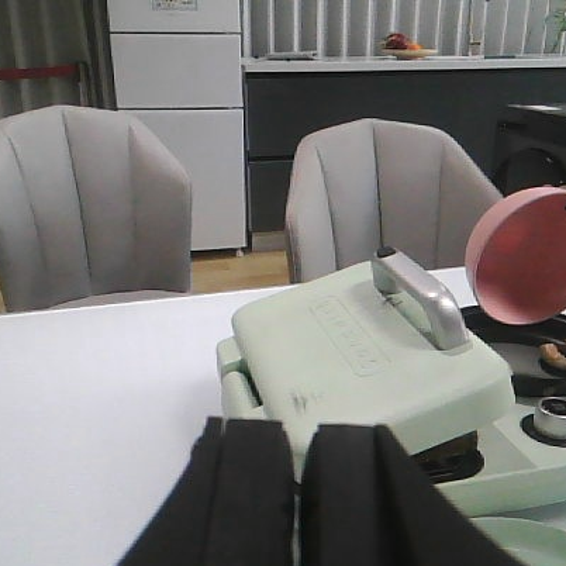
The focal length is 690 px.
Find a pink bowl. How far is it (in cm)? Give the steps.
Location: (532, 256)
Endpoints: (499, 201), (563, 309)
Size in pixels = sqrt((563 - 499)**2 + (309 - 201)**2) = 126 px
Real size ~ 11.9 cm
Depth = focal length * real size / size in pixels = 690 * 11.9 / 126 = 65.2 cm
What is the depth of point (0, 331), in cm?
84.9
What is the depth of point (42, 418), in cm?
66.3
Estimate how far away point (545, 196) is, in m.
0.617
